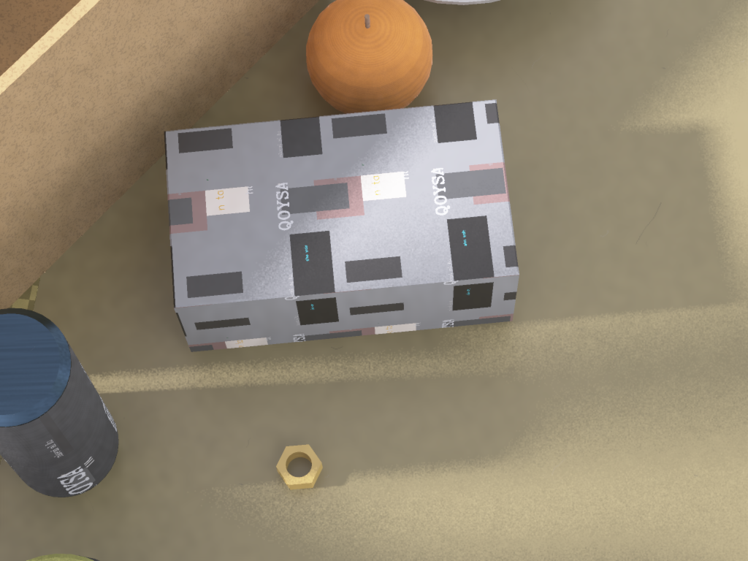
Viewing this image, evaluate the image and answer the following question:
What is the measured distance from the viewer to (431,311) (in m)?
0.859

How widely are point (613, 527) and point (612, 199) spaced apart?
172mm

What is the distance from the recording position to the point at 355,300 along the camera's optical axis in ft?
2.736

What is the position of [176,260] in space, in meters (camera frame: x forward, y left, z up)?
(0.828, 0.093, 0.009)

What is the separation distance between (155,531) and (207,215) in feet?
0.512

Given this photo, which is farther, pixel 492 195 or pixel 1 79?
pixel 492 195

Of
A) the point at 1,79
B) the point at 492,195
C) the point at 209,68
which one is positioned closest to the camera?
the point at 1,79

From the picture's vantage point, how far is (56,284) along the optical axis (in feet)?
2.945

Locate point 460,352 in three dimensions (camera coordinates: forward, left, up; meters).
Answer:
(0.879, -0.043, -0.036)

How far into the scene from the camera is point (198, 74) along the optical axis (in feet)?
2.920

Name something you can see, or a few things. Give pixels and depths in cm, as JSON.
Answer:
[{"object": "can", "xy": [50, 410], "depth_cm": 74.0}, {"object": "box", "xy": [340, 226], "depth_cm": 83.2}]

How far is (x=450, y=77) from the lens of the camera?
93.3cm

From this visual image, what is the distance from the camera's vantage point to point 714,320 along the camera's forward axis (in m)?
0.882

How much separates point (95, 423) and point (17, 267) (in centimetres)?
10.9

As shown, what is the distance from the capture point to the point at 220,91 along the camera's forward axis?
927 mm

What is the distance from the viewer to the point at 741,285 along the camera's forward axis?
0.888 meters

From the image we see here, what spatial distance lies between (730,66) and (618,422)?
20.7 cm

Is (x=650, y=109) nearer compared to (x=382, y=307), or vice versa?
(x=382, y=307)
